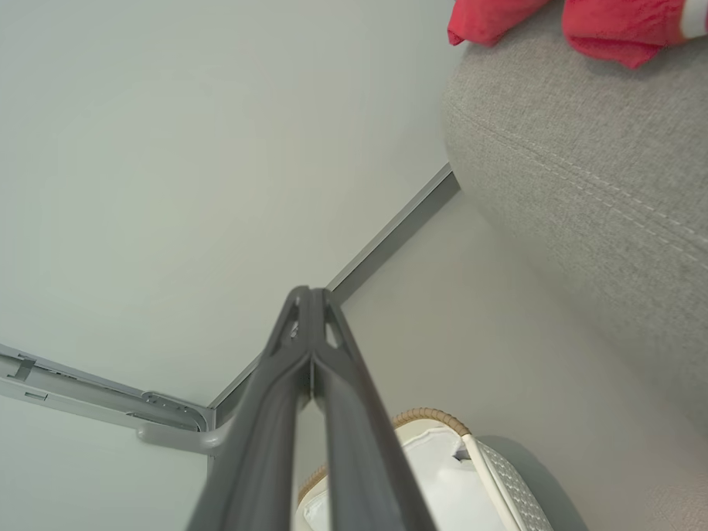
What's the range from the camera to the seat @ 623,175 (centimeters)? No need to be exact. Answer in JSON. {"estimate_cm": 20}
What's the range from the camera to the clothing @ 583,13 (centimeters)? No need to be exact. Answer in JSON. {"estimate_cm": 19}
What's the range from the camera to pixel 567,107 (centimeters)? No need to be exact. Answer in JSON. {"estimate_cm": 23}
What's the range from the camera to pixel 532,46 (centimeters)? No need to be exact. Answer in JSON. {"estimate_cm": 27}
What's the range from the camera to pixel 429,328 (centimeters)? No need to be exact. Answer in JSON. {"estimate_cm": 67}
